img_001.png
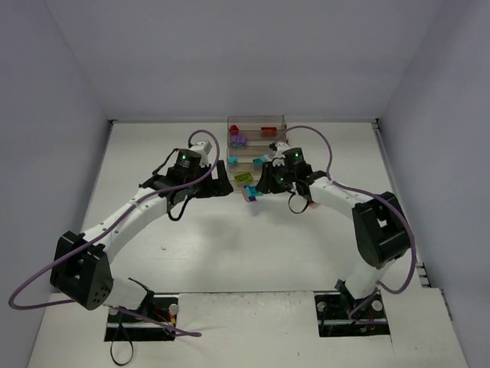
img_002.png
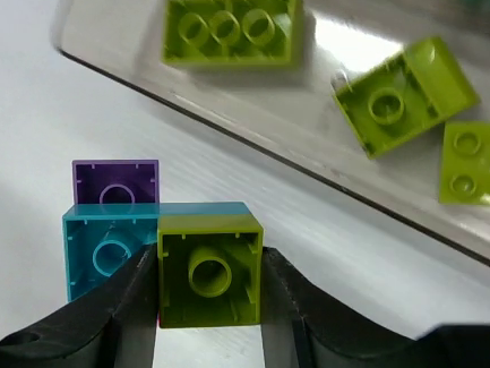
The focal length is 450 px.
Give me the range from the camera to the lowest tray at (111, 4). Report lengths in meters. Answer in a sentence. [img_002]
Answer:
The lowest tray at (111, 4) has a depth from the camera of 0.253 metres.
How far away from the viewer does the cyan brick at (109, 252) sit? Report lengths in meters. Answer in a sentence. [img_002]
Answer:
Along the camera's viewing axis, the cyan brick at (109, 252) is 0.155 metres out.
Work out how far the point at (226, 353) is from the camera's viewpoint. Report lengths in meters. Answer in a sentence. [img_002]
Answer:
The point at (226, 353) appears at a camera distance of 0.231 metres.
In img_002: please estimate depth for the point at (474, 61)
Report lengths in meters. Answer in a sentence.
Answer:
The distance between the lens and the point at (474, 61) is 0.190 metres.
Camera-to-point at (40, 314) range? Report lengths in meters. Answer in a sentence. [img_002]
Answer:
The z-distance from the camera to the point at (40, 314) is 0.275 metres.
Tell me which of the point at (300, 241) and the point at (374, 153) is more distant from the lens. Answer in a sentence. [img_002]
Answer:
Between the point at (300, 241) and the point at (374, 153), the more distant from the lens is the point at (300, 241).
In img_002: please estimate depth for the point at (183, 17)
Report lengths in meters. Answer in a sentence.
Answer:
The z-distance from the camera to the point at (183, 17) is 0.211 metres.
